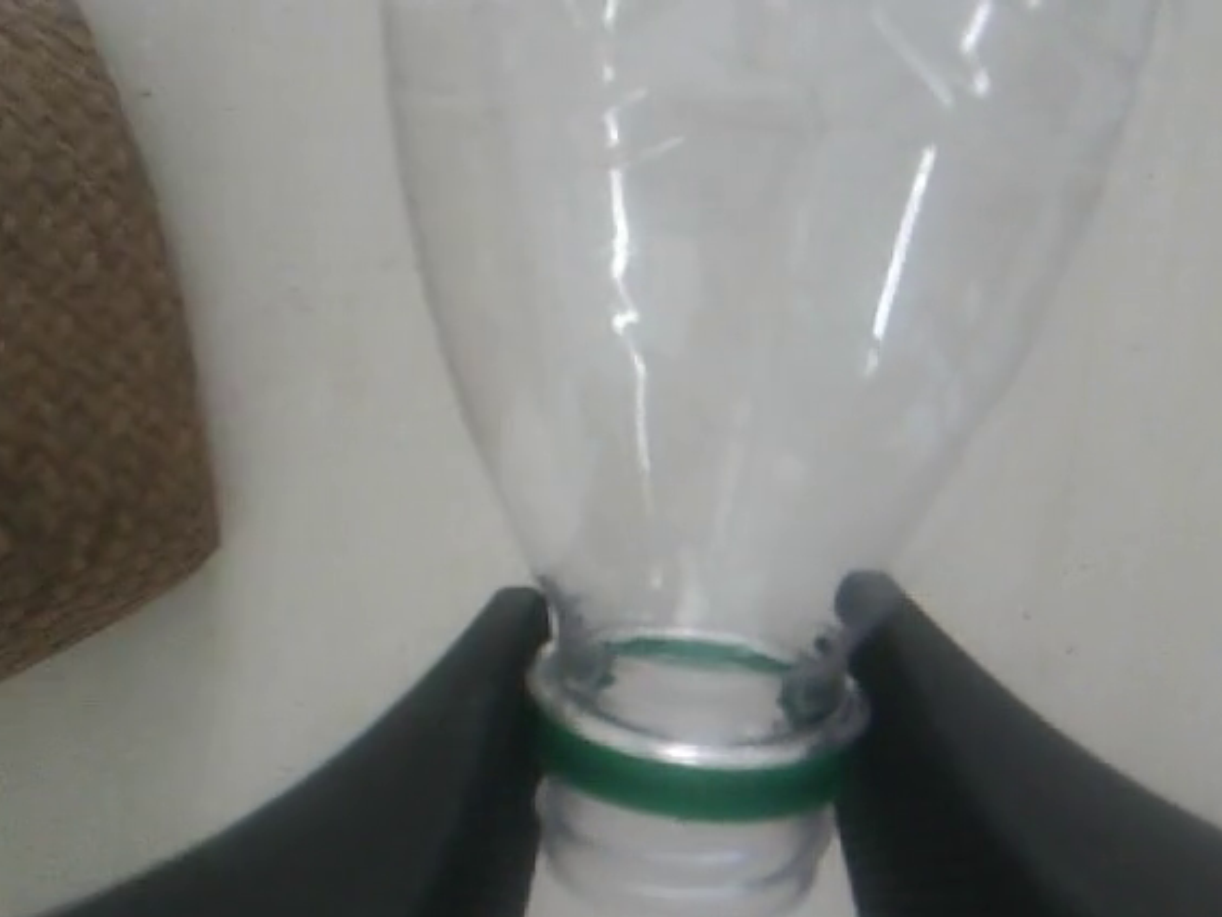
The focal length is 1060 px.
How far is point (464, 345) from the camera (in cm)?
26.6
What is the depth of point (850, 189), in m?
0.253
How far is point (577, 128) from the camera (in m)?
0.259
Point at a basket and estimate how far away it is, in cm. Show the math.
Location: (83, 369)
Edge pixels: (107, 72), (107, 625)
Apparent span = 625 - 72 = 553 px
True span ≈ 13.8 cm
Distance from the camera = focal length · true span / apparent span = 1060 · 13.8 / 553 = 26.5 cm
